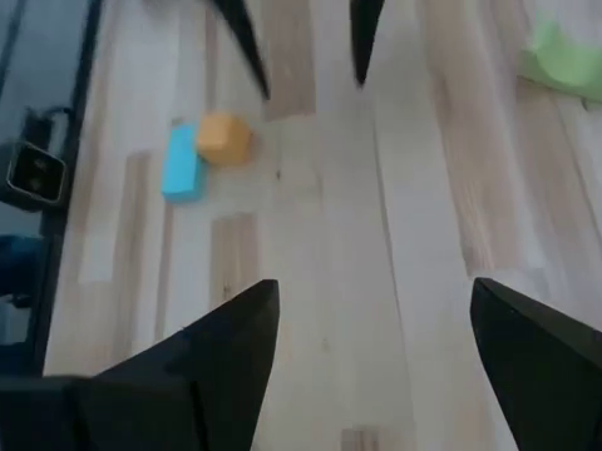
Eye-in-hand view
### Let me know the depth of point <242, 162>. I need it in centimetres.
32.4cm

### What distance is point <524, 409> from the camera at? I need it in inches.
3.0in

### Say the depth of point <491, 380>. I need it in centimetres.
9.0cm

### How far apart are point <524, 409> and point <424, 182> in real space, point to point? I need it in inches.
8.2in

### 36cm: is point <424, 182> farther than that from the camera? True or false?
False

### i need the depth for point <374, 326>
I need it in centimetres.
24.9cm

